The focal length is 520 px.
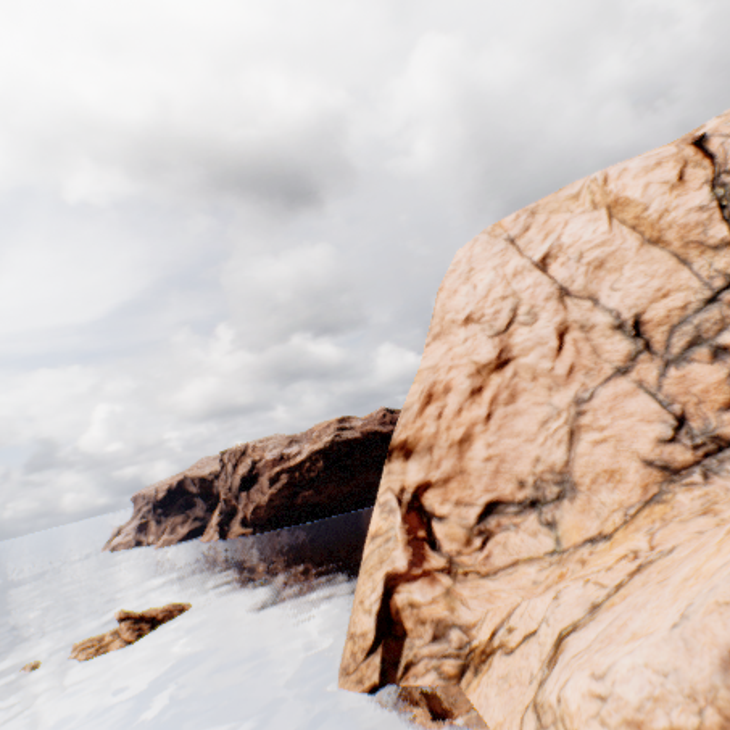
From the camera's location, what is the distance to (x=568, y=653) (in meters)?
18.3

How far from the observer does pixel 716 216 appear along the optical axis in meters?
28.2

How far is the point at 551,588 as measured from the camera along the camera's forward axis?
1059 inches

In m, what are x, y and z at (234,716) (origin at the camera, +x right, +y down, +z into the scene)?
(-6.63, 17.97, 29.07)

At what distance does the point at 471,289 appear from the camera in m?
42.8

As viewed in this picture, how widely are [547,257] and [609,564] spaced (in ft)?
75.8

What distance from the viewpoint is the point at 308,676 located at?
3133cm

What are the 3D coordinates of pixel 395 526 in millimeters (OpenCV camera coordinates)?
(2124, 10291, 34770)

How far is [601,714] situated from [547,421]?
22.3 m

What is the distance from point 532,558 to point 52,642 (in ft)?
162

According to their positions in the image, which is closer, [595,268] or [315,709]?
[315,709]

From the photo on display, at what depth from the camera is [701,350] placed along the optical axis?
2860cm

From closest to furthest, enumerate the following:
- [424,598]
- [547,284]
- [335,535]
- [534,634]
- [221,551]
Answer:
[534,634] → [424,598] → [547,284] → [335,535] → [221,551]

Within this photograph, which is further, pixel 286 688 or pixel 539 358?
pixel 539 358

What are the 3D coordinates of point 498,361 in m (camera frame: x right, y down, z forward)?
(10.23, -0.40, 38.75)

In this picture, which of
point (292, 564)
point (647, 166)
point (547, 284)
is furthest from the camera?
point (292, 564)

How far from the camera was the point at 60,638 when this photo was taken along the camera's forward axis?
183ft

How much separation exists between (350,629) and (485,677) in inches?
366

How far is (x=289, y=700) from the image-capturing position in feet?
95.4

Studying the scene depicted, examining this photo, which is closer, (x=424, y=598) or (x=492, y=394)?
(x=424, y=598)

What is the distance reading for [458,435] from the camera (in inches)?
1502

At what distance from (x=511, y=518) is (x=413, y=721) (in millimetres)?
13745

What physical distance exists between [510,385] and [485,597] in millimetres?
14052
